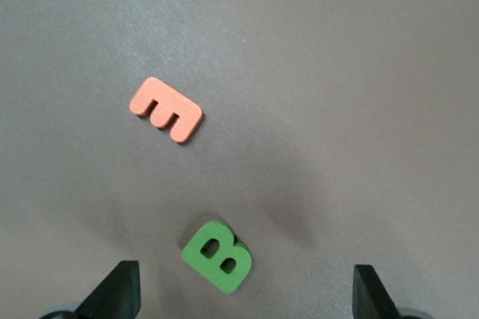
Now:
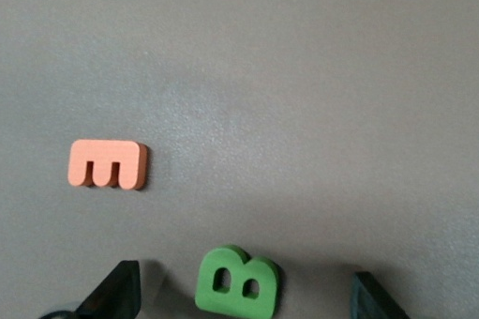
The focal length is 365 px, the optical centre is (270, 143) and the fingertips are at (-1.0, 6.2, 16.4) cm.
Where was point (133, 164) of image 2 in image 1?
[189, 124]
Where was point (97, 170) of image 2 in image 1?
[158, 111]
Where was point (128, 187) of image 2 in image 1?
[176, 140]
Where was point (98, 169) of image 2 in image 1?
[159, 111]
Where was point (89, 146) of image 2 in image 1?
[160, 88]
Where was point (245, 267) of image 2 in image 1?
[232, 247]
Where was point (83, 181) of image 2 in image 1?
[141, 113]
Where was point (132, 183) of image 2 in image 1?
[181, 138]
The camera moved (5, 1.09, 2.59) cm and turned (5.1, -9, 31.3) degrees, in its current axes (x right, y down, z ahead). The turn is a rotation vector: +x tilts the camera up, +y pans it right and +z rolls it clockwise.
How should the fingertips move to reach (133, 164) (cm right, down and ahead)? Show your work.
In image 1: (189, 124)
Lens distortion: small
With the camera's turn undone = (189, 124) rotated by (-5.1, 9, -31.3) degrees = (255, 184)
Disparity in x = 255 - 133 = 122 px
Pixels from centre = 255 - 270 = -15 px
Depth = (focal length · move right - pixels from centre · move ahead) / disparity = (365 · 5 - (-15) · 2.59) / 122 = (1825 - (-38.85)) / 122 = 1863.85 / 122 = 15.3 cm
Right of the camera = (x - centre x) · depth / focal length = (133 - 270) · 15.3 / 365 = -5.7 cm
Down from the camera = (y - centre y) · depth / focal length = (164 - 143) · 15.3 / 365 = 0.9 cm
From the fingertips = (right, down, depth) - fingertips = (-5.7, 0.9, 15.3) - (-1.0, 6.2, 16.4) = (-4.7, -5.3, -1.1) cm
Is that point where the fingertips would close? no
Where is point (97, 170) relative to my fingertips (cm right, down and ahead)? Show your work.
In image 1: (158, 111)
Lens distortion: small
With the camera's turn undone = (158, 111) rotated by (-5.1, 9, -31.3) degrees = (224, 188)
Disparity in x = 224 - 97 = 127 px
Pixels from centre = 224 - 270 = -46 px
Depth = (focal length · move right - pixels from centre · move ahead) / disparity = (365 · 5 - (-46) · 2.59) / 127 = (1825 - (-119.14)) / 127 = 1944.14 / 127 = 15.3 cm
Right of the camera = (x - centre x) · depth / focal length = (97 - 270) · 15.3 / 365 = -7.3 cm
Down from the camera = (y - centre y) · depth / focal length = (170 - 143) · 15.3 / 365 = 1.1 cm
From the fingertips = (right, down, depth) - fingertips = (-7.3, 1.1, 15.3) - (-1.0, 6.2, 16.4) = (-6.3, -5.1, -1.1) cm
Is that point where the fingertips would close? no
